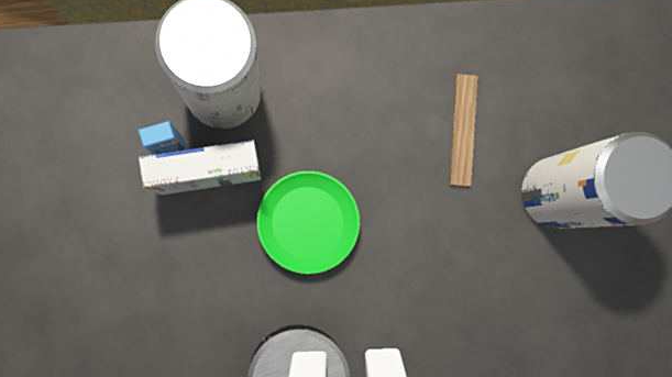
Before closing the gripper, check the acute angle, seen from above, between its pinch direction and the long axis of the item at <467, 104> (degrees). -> Around 84°.
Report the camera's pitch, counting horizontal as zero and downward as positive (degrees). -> Around 82°.
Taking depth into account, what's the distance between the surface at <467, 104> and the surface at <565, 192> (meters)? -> Around 0.125 m.
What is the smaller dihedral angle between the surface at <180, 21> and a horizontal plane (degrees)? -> Around 0°.
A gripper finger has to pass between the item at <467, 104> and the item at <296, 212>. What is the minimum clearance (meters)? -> Around 0.090 m.
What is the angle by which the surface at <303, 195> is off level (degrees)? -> Around 0°.
